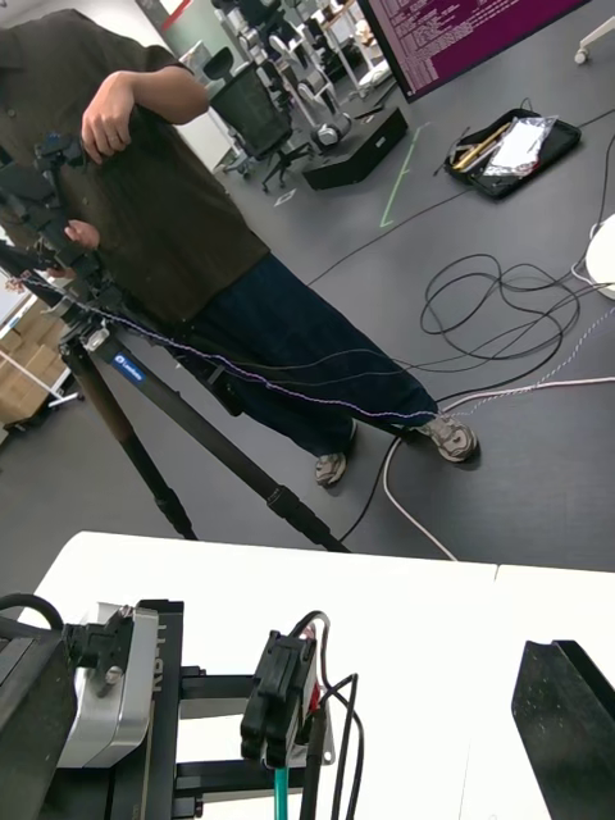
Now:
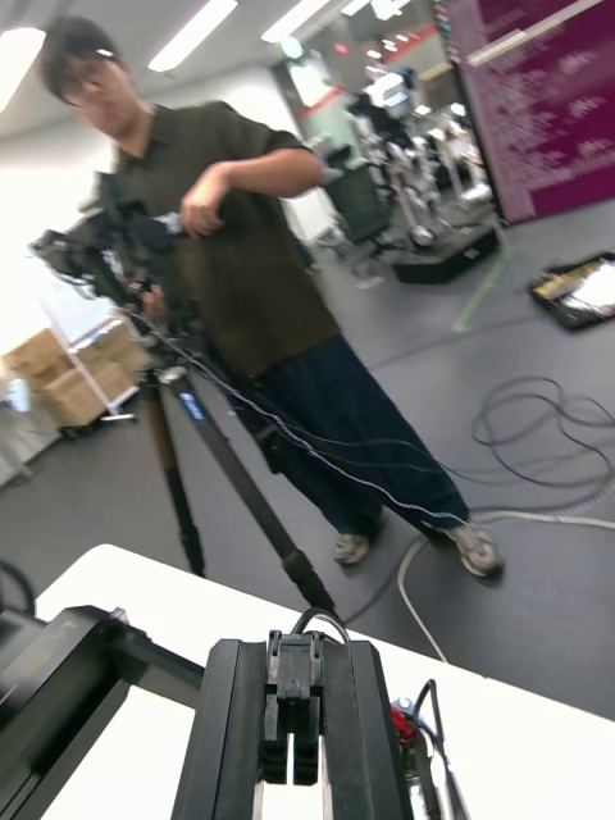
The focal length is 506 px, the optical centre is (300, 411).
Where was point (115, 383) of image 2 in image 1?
[51, 366]
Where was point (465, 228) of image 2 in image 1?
[368, 116]
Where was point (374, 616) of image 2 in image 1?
[369, 527]
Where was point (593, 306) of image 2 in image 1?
[512, 169]
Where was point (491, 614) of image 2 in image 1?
[477, 494]
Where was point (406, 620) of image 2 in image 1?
[400, 521]
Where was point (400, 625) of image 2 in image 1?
[396, 528]
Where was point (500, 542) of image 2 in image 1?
[471, 424]
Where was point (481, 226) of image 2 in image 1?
[384, 110]
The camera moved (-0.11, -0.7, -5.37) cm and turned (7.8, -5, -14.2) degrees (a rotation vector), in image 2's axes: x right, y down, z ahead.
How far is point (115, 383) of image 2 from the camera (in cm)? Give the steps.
Same point in image 1: (51, 366)
Lens distortion: small
Corrected for the turn = (51, 366) rotated by (-7.8, 5, 14.2) degrees = (115, 383)
Disparity in x = 115 - 115 = 0 px, too small to triangulate
Depth ≈ 458.3 cm
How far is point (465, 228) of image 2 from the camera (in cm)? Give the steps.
Same point in image 1: (368, 116)
Lens distortion: small
Corrected for the turn = (368, 116) rotated by (-7.8, 5, 14.2) degrees = (467, 226)
Disparity in x = 467 - 465 = 2 px, too small to triangulate
Depth ≈ 379.9 cm
